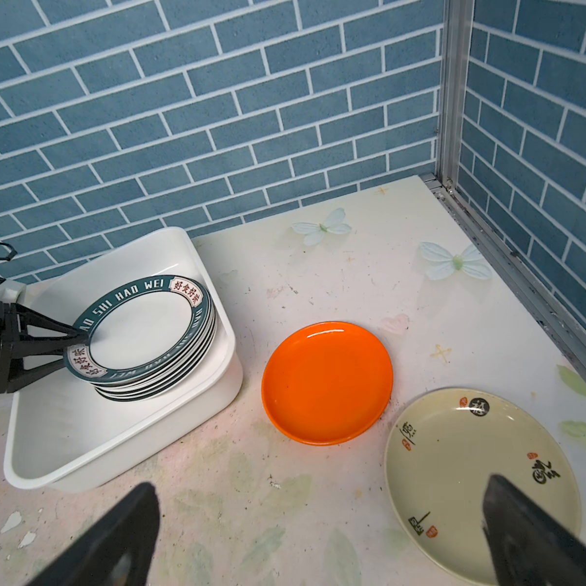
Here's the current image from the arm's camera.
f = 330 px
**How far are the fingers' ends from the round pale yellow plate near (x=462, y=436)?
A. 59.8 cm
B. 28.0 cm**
B. 28.0 cm

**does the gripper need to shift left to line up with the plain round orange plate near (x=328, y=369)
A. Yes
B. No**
B. No

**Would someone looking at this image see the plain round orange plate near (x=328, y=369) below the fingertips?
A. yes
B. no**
B. no

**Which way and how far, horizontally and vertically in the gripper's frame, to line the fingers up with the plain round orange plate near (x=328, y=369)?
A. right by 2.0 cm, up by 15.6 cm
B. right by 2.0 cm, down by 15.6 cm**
B. right by 2.0 cm, down by 15.6 cm

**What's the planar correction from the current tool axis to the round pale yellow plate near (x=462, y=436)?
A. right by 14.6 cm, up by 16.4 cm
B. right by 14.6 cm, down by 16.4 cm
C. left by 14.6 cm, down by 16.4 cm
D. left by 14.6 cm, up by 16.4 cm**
B. right by 14.6 cm, down by 16.4 cm

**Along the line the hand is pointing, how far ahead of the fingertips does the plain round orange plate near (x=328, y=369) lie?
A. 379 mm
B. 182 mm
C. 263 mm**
C. 263 mm

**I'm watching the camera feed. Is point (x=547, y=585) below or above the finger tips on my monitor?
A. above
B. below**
B. below

